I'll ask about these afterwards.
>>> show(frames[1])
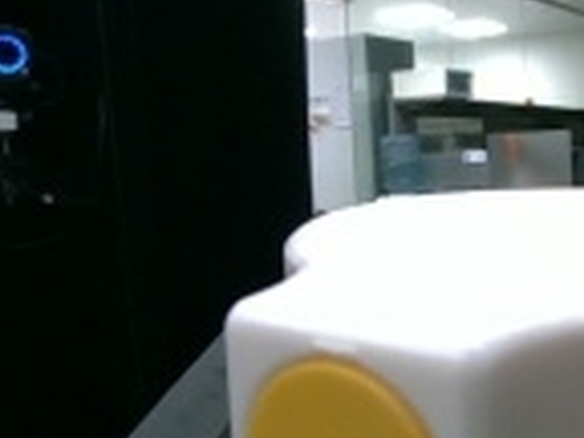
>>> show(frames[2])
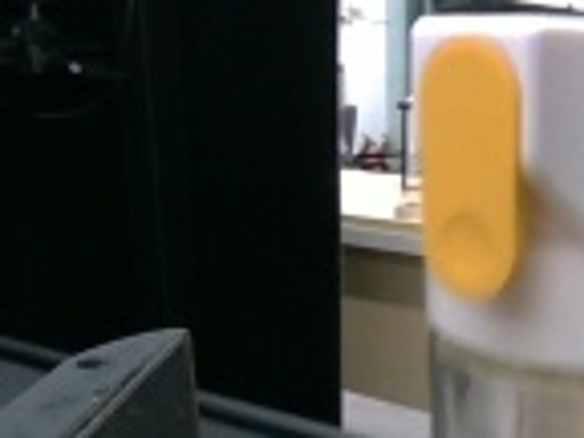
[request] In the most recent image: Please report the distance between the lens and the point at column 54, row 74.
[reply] 1.44 metres
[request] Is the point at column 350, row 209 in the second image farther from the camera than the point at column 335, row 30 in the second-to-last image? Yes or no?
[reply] No
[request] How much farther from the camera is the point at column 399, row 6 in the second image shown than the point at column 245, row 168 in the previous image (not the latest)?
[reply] 3.33 metres
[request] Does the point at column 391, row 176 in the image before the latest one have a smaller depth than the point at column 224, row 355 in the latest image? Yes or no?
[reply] No
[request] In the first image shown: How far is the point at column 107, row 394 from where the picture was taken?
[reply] 1.44 metres
